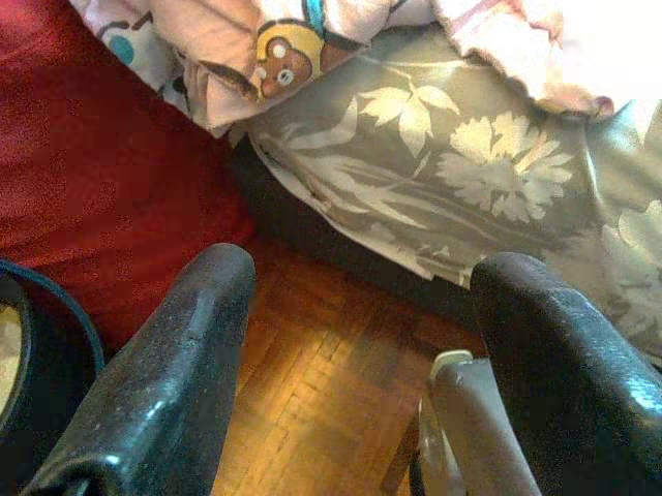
how much farther the wooden floor at column 311, row 363 is than the point at column 585, row 462 - 0.59 meters
sensor-to-point at column 30, row 321 distance - 0.43 meters
larger camera distance the point at column 282, row 27 or the point at column 373, row 346 - the point at column 373, row 346
the point at column 299, row 143 depth - 0.42 meters
the wooden floor at column 311, row 363 to the point at column 571, row 396 dist - 0.62 meters
nearer to lens (the point at column 571, row 396 / the point at column 258, row 149) - the point at column 571, row 396
spatial distance the point at column 282, row 27 to the point at column 258, row 149 - 0.22 meters
